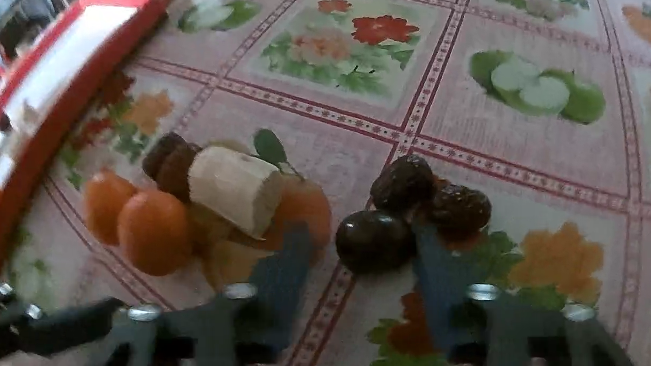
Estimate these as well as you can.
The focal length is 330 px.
- true width of the small dark round fruit at (x=373, y=240) (cm): 3
